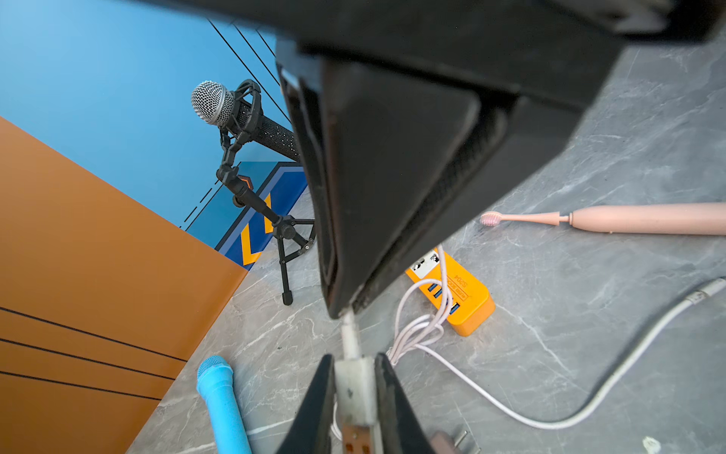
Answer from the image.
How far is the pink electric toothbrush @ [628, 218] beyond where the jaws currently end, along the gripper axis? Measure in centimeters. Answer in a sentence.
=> Measured along the approach axis, the fingertips are short of the pink electric toothbrush @ [628, 218] by 14.1 centimeters.
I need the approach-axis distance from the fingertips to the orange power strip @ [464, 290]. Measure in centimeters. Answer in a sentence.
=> For the fingertips to be even with the orange power strip @ [464, 290], the arm must advance 13.7 centimeters.
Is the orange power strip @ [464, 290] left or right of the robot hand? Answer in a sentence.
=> To grasp the orange power strip @ [464, 290], the jaws have to slide right.
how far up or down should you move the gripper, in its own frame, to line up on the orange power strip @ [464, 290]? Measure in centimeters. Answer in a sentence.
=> For the arm to point straight at the orange power strip @ [464, 290], its up/down shift in the gripper's frame is 8.5 centimeters down.
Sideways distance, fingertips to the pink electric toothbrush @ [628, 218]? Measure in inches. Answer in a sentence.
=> Measured sideways from the fingers, the position of the pink electric toothbrush @ [628, 218] is 9.6 inches right.
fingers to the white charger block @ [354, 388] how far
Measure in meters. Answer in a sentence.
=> From the end effector fingertips to the white charger block @ [354, 388] it is 0.015 meters.
